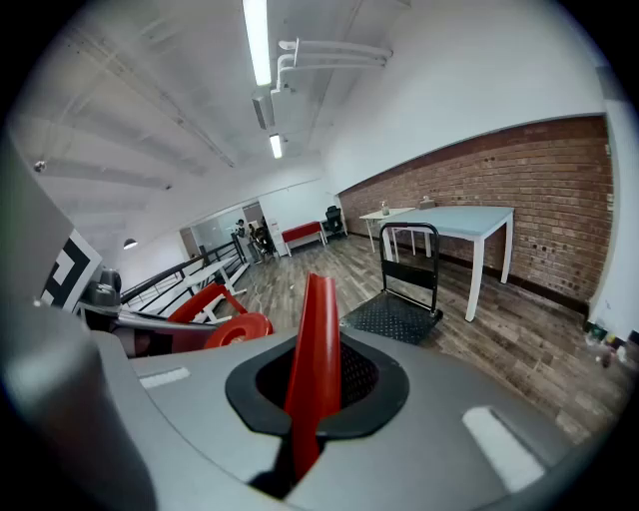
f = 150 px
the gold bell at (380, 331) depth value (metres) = gold bell not visible
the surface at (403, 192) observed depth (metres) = 2.06
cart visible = yes
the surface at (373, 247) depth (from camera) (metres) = 2.81
